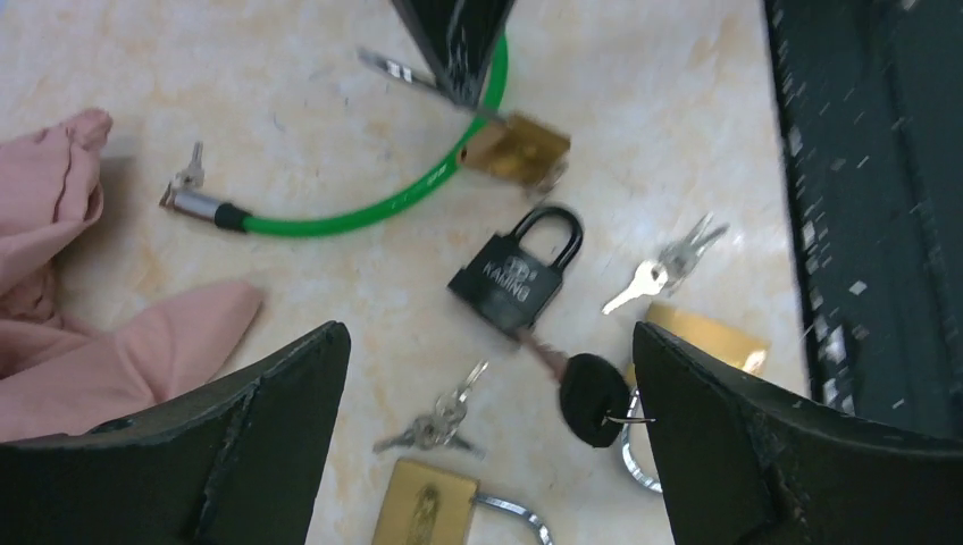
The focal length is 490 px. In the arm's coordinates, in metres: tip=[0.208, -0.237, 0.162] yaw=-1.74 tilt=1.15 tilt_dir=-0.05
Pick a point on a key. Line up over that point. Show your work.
Key: at (650, 281)
Spot straight below the gripper: (558, 370)
Offset right in the image ≈ 0.058 m
Offset up in the image ≈ 0.054 m
Image right, in the arm's axes = (cos(yaw), sin(yaw)) = (cos(-1.74), sin(-1.74)) = (-0.168, -0.986)
Image up, in the arm's axes = (-sin(yaw), cos(yaw)) = (0.986, -0.168)
Move = offset right * image right + offset up * image up = 0.058 * (-0.168, -0.986) + 0.054 * (0.986, -0.168) = (0.043, -0.066) m
New position = tip + move = (0.208, -0.237) + (0.043, -0.066) = (0.251, -0.303) m
Length of the move = sqrt(0.043^2 + (-0.066)^2) = 0.079 m
Lined up already (within 0.02 m)? 0.079 >= 0.02, so no
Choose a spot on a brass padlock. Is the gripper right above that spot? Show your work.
Brass padlock: at (433, 496)
Spot straight below the gripper: (558, 370)
Offset right in the image ≈ -0.070 m
Offset up in the image ≈ -0.071 m
Image right, in the arm's axes = (cos(yaw), sin(yaw)) = (cos(-1.74), sin(-1.74)) = (-0.168, -0.986)
Image up, in the arm's axes = (-sin(yaw), cos(yaw)) = (0.986, -0.168)
Move = offset right * image right + offset up * image up = -0.070 * (-0.168, -0.986) + (-0.071) * (0.986, -0.168) = (-0.058, 0.081) m
New position = tip + move = (0.208, -0.237) + (-0.058, 0.081) = (0.150, -0.156) m
Length of the move = sqrt((-0.058)^2 + 0.081^2) = 0.100 m
Lined up (within 0.02 m)? 0.100 >= 0.02, so no
